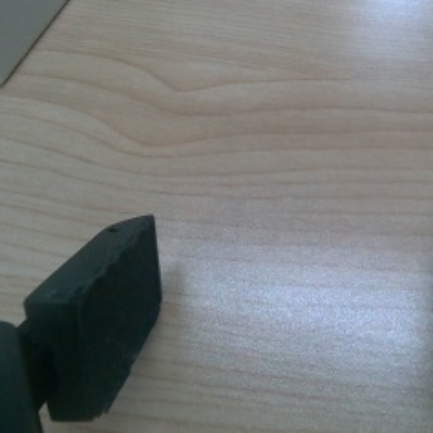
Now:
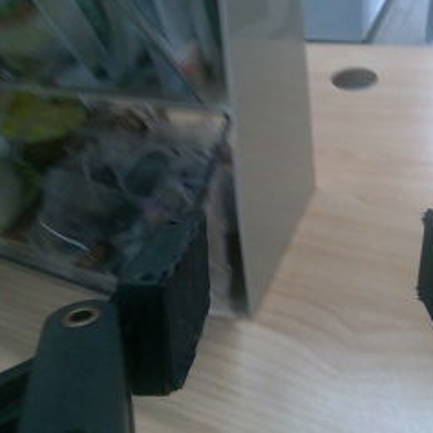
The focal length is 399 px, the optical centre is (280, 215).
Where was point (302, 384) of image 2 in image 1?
[79, 171]
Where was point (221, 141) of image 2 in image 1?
out of view
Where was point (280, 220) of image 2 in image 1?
out of view
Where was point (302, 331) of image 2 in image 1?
[89, 98]
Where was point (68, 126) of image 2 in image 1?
out of view
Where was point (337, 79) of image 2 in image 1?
out of view
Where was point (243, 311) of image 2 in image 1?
out of view
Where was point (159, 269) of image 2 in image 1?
on the gripper
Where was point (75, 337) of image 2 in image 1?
on the gripper
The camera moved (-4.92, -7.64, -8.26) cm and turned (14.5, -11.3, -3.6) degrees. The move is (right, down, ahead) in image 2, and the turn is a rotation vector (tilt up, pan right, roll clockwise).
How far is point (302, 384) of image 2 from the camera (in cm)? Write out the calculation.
Match in image 1: (79, 171)
Lens distortion: small
Corrected for the turn = (79, 171) rotated by (-14.5, 11.3, 3.6) degrees = (170, 263)
Parallax in x = 170 − 302 = -132 px
Pixels from centre = 170 − 280 = -110 px
Depth = (focal length × move right − pixels from centre × move ahead) ÷ parallax = (399 × (-4.92) − (-110) × (-8.26)) ÷ (-132) = (-1963.08 − 908.6) ÷ (-132) = -2871.68 ÷ (-132) = 21.8 cm
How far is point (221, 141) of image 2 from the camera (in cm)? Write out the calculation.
Match in image 1: out of view, so can't triangulate
Depth ≈ 18.2 cm
